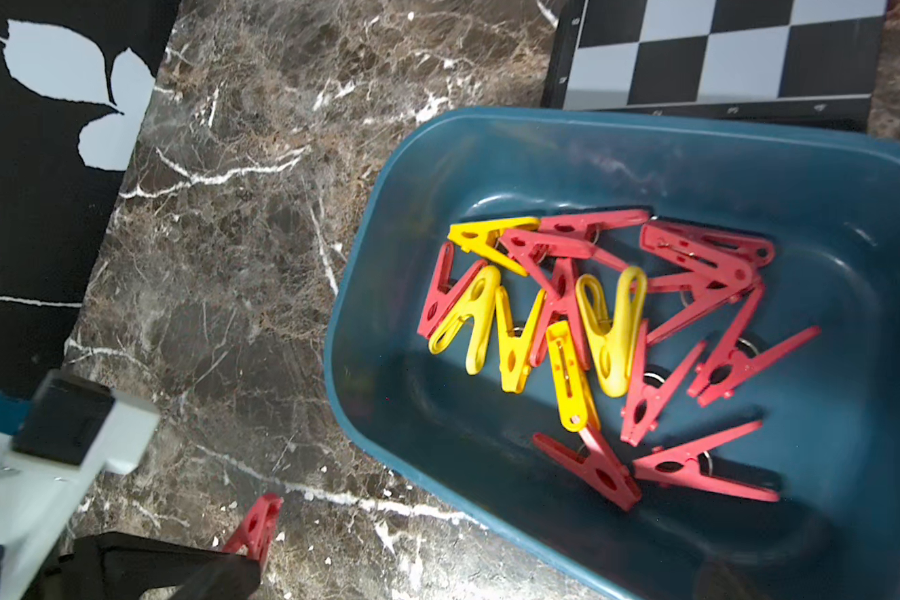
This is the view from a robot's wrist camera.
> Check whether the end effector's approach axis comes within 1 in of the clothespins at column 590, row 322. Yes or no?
No.
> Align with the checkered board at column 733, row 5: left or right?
Right.
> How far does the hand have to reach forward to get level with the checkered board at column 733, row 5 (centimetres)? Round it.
19 cm.
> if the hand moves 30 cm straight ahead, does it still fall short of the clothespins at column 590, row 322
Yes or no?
No.
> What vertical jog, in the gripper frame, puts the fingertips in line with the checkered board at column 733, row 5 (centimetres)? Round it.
11 cm up.
